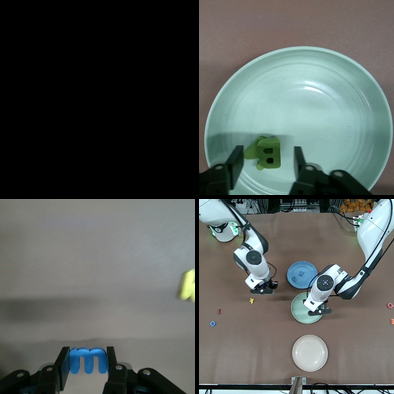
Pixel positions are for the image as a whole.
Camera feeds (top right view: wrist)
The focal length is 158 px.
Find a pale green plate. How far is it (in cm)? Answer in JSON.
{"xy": [309, 101], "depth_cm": 18.0}
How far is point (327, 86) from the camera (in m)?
0.176
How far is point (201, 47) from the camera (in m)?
0.166
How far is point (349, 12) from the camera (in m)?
0.169
